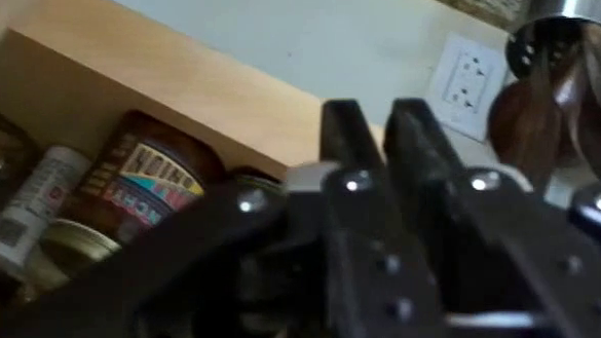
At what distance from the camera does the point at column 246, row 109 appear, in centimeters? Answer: ~34 cm.
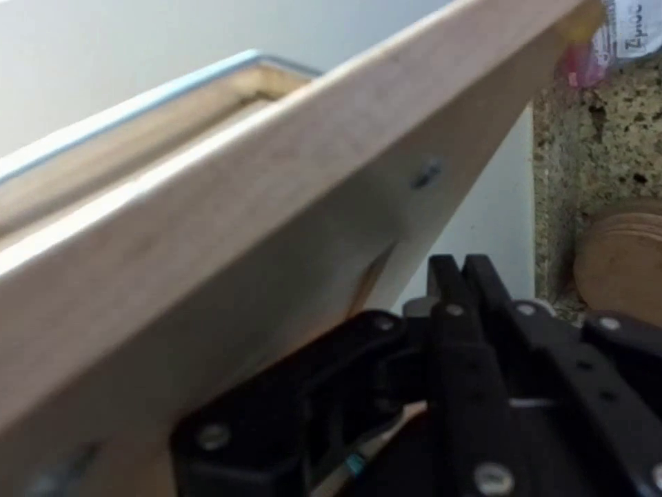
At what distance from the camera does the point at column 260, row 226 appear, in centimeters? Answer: ~8 cm.
